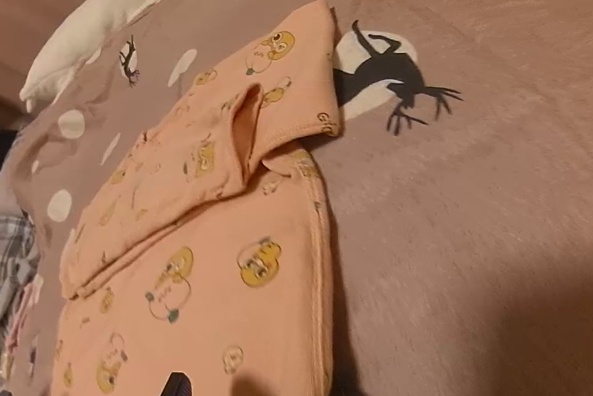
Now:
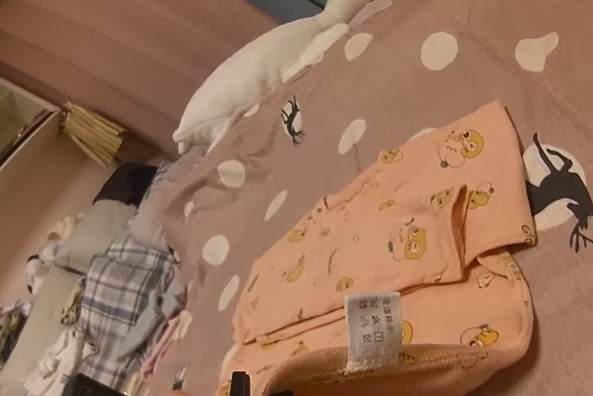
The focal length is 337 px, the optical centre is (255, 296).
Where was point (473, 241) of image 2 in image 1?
[258, 143]
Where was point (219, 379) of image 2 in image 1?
[56, 342]
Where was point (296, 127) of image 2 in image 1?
[132, 67]
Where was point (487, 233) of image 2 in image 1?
[272, 129]
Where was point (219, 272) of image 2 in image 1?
[63, 228]
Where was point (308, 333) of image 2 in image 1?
[114, 277]
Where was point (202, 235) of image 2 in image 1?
[46, 193]
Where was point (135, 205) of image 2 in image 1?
out of view
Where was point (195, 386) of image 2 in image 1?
[43, 353]
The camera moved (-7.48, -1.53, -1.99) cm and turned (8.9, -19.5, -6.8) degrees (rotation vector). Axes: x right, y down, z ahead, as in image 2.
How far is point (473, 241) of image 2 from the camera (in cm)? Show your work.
Match in image 1: (258, 143)
Lens distortion: too large to triangulate
Estimated depth ~ 18.0 cm
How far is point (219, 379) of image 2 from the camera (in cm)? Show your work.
Match in image 1: (56, 342)
Lens distortion: too large to triangulate
Estimated depth ~ 43.5 cm
